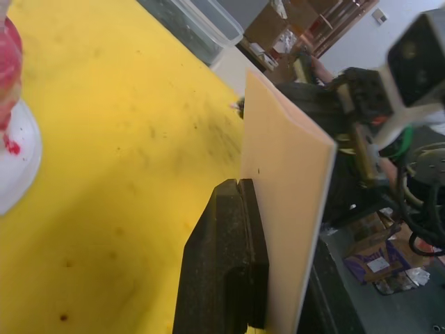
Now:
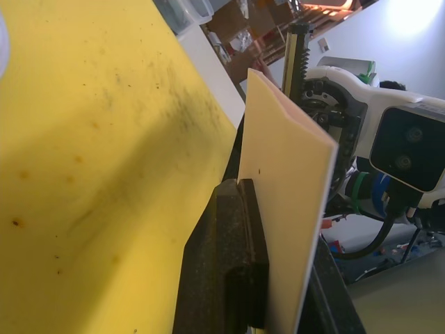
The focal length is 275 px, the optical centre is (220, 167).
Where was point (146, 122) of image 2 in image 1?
[187, 169]
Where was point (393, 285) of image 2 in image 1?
out of view
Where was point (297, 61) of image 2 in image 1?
moved
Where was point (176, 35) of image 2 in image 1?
[209, 65]
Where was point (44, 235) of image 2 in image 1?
[90, 324]
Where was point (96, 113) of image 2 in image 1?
[133, 177]
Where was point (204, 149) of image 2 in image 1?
hidden
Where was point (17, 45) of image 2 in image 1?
[53, 135]
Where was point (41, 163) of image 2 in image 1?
[82, 247]
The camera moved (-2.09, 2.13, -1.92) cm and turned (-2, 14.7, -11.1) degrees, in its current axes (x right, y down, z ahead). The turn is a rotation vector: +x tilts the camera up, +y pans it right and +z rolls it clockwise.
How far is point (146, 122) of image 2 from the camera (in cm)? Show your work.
In image 1: (187, 169)
Lens distortion: small
With the camera's turn undone = (187, 169) rotated by (2, -14.7, 11.1) degrees = (113, 145)
Shift in x = 113 - 146 = -33 px
Pixels from centre = 113 - 220 = -107 px
Depth = (focal length * move right - pixels from centre * move ahead) / shift = (275 * (-2.09) - (-107) * (-1.92)) / (-33) = (-574.75 - 205.44) / (-33) = -780.19 / (-33) = 23.6 cm
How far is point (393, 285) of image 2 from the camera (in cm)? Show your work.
In image 1: out of view, so can't triangulate
Depth by eye ~ 21.2 cm
